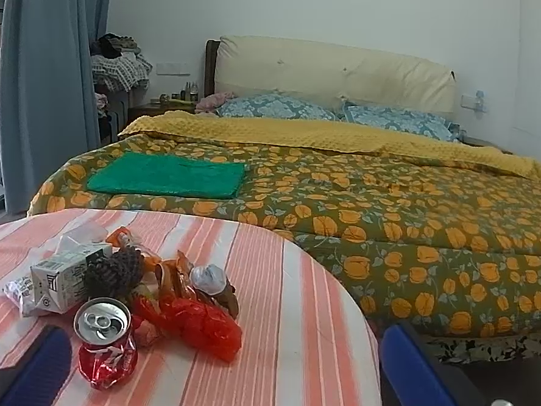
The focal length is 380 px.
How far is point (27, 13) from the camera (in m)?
1.50
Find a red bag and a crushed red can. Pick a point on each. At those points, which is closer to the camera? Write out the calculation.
Red bag: at (202, 325), depth ~ 36.2 cm
Crushed red can: at (108, 350), depth ~ 30.6 cm
Compare the depths: 30.6 < 36.2
Answer: crushed red can
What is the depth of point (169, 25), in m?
2.46
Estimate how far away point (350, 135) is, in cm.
135.1
